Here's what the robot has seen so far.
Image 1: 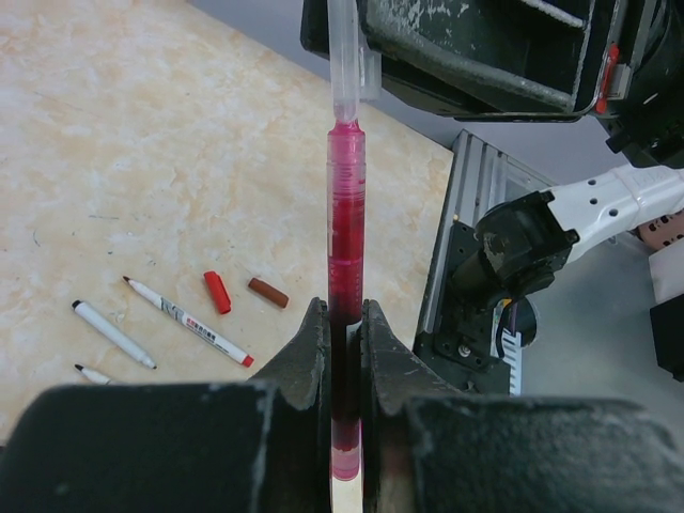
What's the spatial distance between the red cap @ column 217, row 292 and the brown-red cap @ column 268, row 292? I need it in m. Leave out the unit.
0.048
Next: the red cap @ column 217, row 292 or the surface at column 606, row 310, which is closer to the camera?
red cap @ column 217, row 292
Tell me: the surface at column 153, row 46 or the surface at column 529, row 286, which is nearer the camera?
surface at column 529, row 286
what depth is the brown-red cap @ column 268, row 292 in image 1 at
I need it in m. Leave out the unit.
0.405
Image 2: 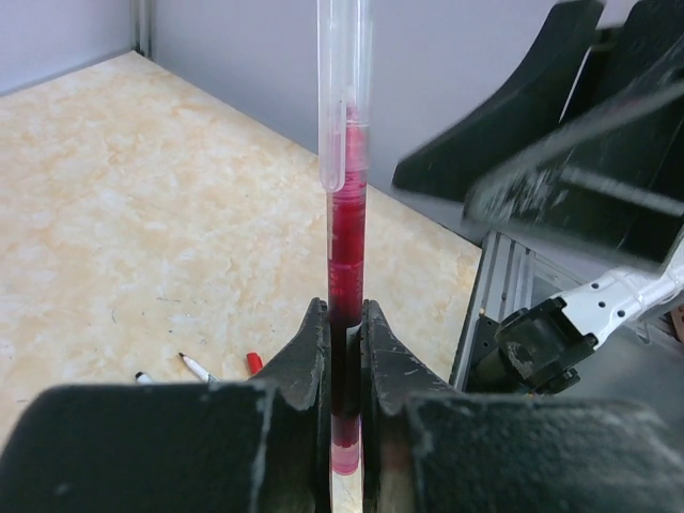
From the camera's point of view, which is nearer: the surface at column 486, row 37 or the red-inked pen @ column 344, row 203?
red-inked pen @ column 344, row 203
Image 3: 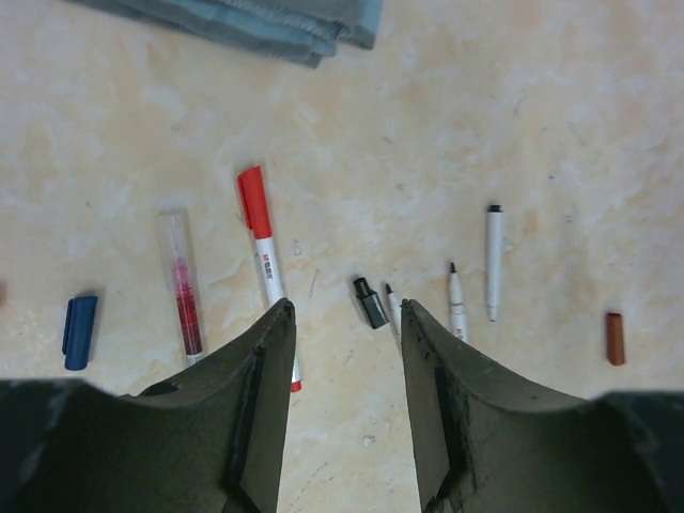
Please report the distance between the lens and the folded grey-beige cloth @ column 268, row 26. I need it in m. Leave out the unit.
0.228
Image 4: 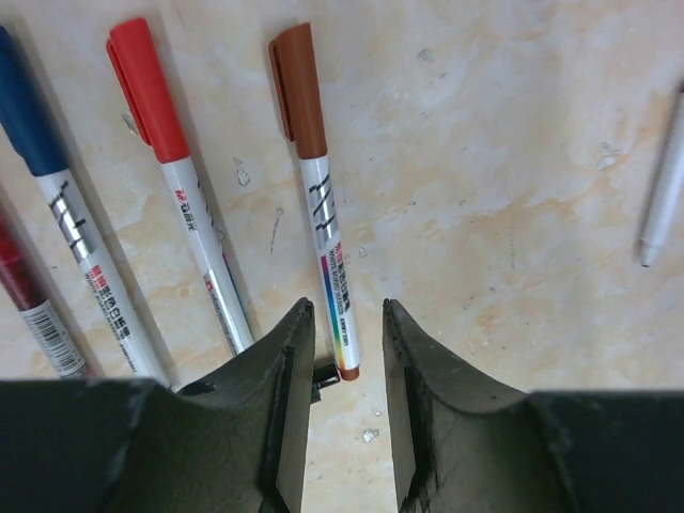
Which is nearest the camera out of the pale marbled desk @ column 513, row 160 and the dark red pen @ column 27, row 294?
dark red pen
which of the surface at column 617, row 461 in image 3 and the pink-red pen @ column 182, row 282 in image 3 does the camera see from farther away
pink-red pen @ column 182, row 282 in image 3
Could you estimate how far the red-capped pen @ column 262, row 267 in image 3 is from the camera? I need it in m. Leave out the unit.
0.251
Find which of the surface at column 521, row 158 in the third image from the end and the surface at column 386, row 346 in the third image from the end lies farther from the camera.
surface at column 521, row 158 in the third image from the end
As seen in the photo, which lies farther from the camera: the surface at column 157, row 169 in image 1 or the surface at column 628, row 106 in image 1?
surface at column 157, row 169 in image 1
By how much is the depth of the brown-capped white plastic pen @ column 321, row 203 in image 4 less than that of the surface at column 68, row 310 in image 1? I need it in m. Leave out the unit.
0.184
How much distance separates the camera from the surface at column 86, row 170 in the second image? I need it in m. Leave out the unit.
0.530
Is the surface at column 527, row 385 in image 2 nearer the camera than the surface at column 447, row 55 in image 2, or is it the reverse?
surface at column 527, row 385 in image 2
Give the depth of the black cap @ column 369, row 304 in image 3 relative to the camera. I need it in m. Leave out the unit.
0.269
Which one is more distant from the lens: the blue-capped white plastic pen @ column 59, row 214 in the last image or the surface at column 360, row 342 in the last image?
surface at column 360, row 342 in the last image
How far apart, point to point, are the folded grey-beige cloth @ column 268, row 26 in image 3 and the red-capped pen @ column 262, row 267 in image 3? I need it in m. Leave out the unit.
0.136
